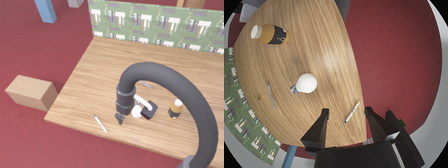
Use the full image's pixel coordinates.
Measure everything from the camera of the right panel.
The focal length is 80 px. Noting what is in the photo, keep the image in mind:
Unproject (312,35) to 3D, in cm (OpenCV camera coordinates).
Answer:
(-6.6, -13.4, 18.1)

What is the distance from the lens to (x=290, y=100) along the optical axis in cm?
25.5

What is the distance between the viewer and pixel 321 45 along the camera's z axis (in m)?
0.19

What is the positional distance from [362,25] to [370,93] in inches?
44.41

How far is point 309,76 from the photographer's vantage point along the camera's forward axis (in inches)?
7.26

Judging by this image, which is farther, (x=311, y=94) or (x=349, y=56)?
(x=311, y=94)

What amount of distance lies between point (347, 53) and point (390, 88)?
145.8 cm

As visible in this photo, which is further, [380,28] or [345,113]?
[380,28]

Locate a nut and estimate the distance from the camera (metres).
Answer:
[260,97], 0.249 metres

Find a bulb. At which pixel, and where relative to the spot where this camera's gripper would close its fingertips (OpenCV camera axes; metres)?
[305, 84], offset (-0.091, -0.042, 0.057)

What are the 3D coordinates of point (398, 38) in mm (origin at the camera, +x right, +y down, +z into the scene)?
(1123, -816, 903)

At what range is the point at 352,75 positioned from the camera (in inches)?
8.69

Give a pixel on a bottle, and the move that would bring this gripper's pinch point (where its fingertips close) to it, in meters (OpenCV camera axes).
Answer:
(270, 34), offset (-0.164, -0.153, -0.014)

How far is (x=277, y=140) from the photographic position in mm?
412

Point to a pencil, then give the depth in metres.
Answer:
(352,111), 0.258 metres

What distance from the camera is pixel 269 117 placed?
31.0 cm

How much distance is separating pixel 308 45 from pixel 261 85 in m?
0.29

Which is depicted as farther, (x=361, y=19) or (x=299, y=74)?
(x=361, y=19)

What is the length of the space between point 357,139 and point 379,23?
4.901ft

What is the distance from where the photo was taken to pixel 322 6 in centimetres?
14.6

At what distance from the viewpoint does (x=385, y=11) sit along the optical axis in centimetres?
72.9
